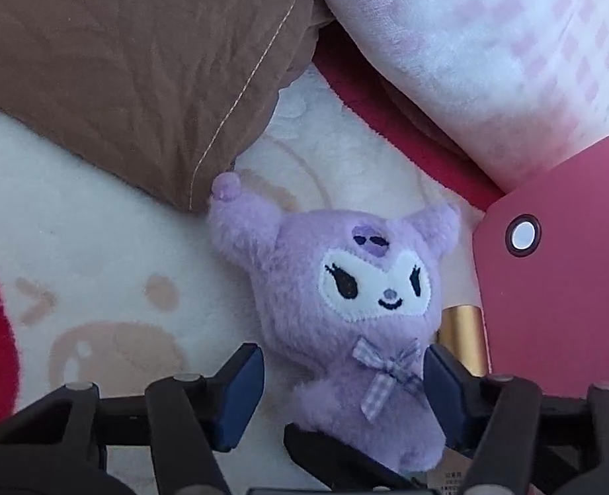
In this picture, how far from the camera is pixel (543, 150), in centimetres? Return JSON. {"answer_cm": 28.1}
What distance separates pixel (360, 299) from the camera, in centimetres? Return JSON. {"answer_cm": 15.7}
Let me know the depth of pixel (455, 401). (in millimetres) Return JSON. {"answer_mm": 105}
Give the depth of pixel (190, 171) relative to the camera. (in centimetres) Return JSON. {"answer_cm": 17.4}
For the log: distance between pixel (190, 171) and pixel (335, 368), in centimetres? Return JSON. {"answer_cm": 8.5}
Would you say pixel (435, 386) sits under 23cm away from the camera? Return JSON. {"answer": true}
